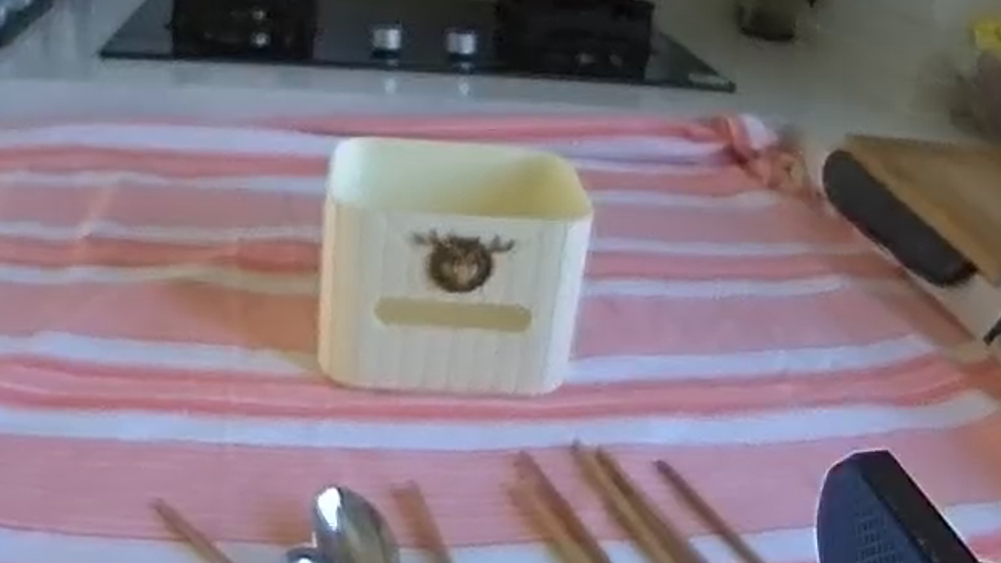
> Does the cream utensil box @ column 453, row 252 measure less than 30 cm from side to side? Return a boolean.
true
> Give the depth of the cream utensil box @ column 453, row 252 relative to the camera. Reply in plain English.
Around 57.9 cm.
